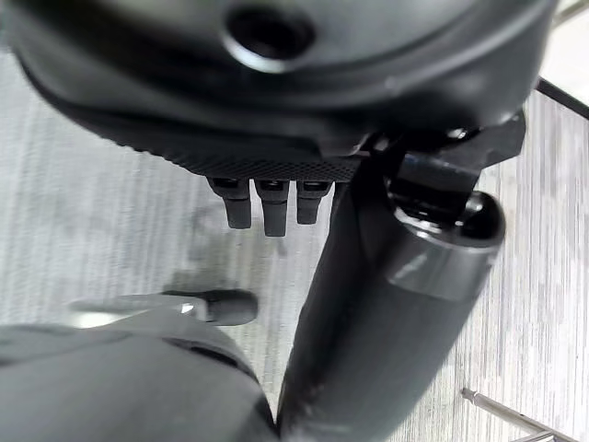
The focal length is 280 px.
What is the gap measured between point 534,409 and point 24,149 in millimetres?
1375

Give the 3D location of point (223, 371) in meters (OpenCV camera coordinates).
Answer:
(-0.034, 0.056, 0.112)

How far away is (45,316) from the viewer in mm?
450

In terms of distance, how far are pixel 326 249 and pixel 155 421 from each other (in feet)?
0.30

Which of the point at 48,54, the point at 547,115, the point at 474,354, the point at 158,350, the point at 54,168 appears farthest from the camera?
the point at 547,115

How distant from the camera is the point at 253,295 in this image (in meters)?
0.58

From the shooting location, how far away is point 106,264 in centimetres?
48.4

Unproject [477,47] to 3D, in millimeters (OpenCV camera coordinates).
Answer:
(25, -27, 41)

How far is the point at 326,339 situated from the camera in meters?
0.07

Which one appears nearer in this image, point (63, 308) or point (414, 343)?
point (414, 343)

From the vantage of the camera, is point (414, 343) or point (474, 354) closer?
point (414, 343)

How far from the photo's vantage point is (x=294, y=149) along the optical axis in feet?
0.21

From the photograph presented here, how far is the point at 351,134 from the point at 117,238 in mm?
552

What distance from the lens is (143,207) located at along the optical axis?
19.91 inches

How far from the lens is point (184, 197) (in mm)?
536

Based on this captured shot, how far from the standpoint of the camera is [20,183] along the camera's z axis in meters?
0.44

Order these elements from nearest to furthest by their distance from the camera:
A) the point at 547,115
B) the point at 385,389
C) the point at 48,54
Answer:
the point at 48,54 < the point at 385,389 < the point at 547,115

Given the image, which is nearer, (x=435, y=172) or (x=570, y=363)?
(x=435, y=172)

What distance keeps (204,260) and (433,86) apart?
1.816ft

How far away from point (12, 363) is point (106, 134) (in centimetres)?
7.5

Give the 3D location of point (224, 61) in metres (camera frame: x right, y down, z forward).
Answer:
(-0.014, -0.028, 0.046)

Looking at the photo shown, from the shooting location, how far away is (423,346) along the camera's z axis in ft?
0.21

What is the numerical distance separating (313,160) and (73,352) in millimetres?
98
